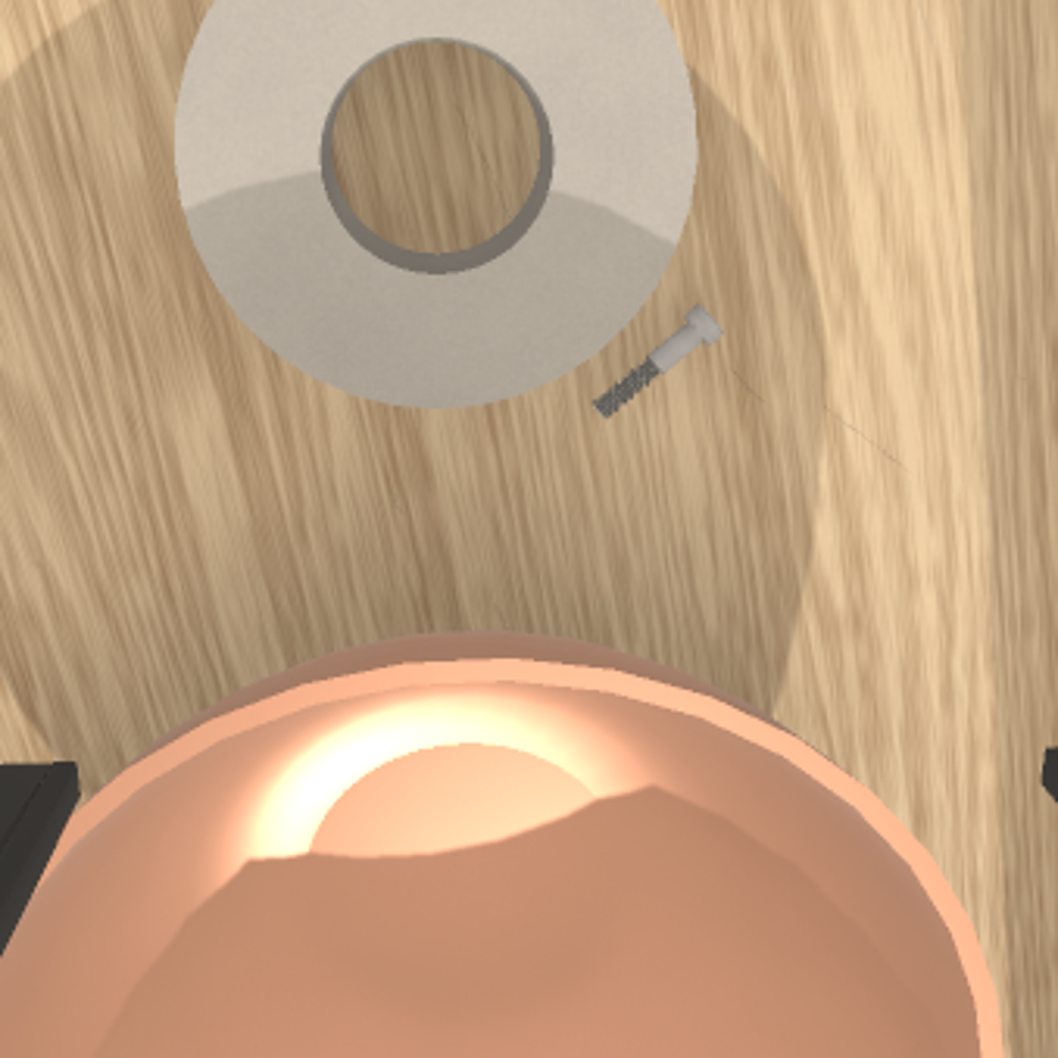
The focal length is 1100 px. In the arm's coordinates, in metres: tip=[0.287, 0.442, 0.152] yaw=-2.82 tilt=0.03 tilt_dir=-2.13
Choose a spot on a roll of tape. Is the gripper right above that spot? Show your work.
Roll of tape: pixel (376, 1)
Going straight down, the gripper lands at: (506, 493)
Error right in the picture ≈ -0.018 m
Error up in the picture ≈ 0.077 m
Picture right, in the arm's axes = (cos(yaw), sin(yaw)) = (cos(-2.82), sin(-2.82)) = (-0.949, -0.316)
Picture up, in the arm's axes = (-sin(yaw), cos(yaw)) = (0.316, -0.949)
Move = error right · picture right + error up · picture up = -0.018 · (-0.949, -0.316) + 0.077 · (0.316, -0.949) = (0.041, -0.067) m
Target = tip + move = (0.287, 0.442) + (0.041, -0.067) = (0.328, 0.375) m
Distance to move = √(0.041² + (-0.067)²) = 0.079 m
Lined up (within 0.02 m)? 0.079 ≥ 0.02, so no
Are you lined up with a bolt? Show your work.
Bolt: pixel (663, 360)
Going straight down, the gripper lands at: (506, 493)
Error right in the picture ≈ 0.025 m
Error up in the picture ≈ 0.023 m
Picture right, in the arm's axes = (cos(yaw), sin(yaw)) = (cos(-2.82), sin(-2.82)) = (-0.949, -0.316)
Picture up, in the arm's axes = (-sin(yaw), cos(yaw)) = (0.316, -0.949)
Move = error right · picture right + error up · picture up = 0.025 · (-0.949, -0.316) + 0.023 · (0.316, -0.949) = (-0.016, -0.030) m
Target = tip + move = (0.287, 0.442) + (-0.016, -0.030) = (0.271, 0.412) m
Distance to move = √((-0.016)² + (-0.030)²) = 0.034 m
Lined up (within 0.02 m)? 0.034 ≥ 0.02, so no
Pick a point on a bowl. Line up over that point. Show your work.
Bowl: pixel (482, 978)
Going straight down, the gripper lands at: (506, 493)
Error right in the picture ≈ -0.005 m
Error up in the picture ≈ -0.094 m
Picture right, in the arm's axes = (cos(yaw), sin(yaw)) = (cos(-2.82), sin(-2.82)) = (-0.949, -0.316)
Picture up, in the arm's axes = (-sin(yaw), cos(yaw)) = (0.316, -0.949)
Move = error right · picture right + error up · picture up = -0.005 · (-0.949, -0.316) + (-0.094) · (0.316, -0.949) = (-0.025, 0.091) m
Target = tip + move = (0.287, 0.442) + (-0.025, 0.091) = (0.262, 0.533) m
Distance to move = √((-0.025)² + 0.091²) = 0.094 m
Lined up already (within 0.02 m)? 0.094 ≥ 0.02, so no
